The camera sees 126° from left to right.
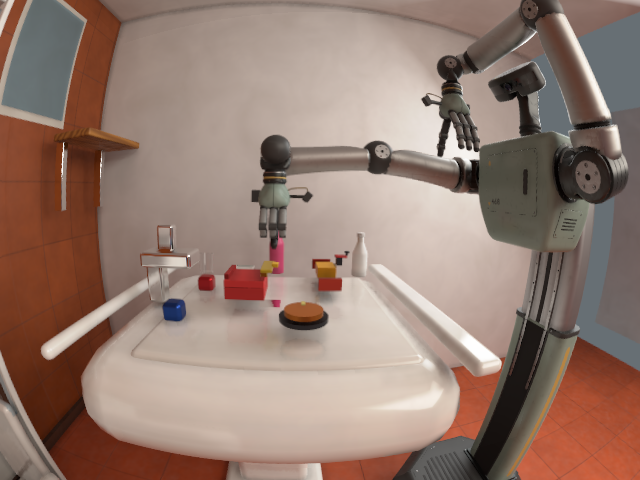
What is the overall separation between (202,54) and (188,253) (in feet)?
4.69

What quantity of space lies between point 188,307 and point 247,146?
3.561ft

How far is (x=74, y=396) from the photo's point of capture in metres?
1.13

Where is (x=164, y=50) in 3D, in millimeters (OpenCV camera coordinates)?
(-1027, -1252, 1442)

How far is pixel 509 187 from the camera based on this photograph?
606 millimetres

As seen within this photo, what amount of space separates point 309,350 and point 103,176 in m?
1.64

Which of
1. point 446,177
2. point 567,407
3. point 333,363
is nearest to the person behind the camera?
point 333,363

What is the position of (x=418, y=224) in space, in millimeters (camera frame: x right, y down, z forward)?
(626, -98, 1774)

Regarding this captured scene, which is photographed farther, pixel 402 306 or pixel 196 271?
pixel 402 306

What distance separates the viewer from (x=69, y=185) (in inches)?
48.77

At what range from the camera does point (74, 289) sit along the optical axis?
130.4 cm

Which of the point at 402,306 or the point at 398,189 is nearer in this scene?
the point at 398,189

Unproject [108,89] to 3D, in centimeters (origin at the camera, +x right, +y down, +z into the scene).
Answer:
(-145.2, -103.3, 143.5)

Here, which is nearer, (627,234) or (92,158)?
(92,158)

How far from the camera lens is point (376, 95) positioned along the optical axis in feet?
5.34

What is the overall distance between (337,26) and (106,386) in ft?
6.88

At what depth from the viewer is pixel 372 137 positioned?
166.6 centimetres

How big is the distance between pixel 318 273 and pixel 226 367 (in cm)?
56.6

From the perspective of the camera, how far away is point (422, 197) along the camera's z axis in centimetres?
175.1

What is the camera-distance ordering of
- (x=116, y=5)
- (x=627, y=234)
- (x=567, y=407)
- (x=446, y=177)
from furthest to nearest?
(x=627, y=234) → (x=567, y=407) → (x=116, y=5) → (x=446, y=177)

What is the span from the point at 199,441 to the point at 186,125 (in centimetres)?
165.3

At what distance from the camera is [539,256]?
0.69m

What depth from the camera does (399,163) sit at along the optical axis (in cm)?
77.2
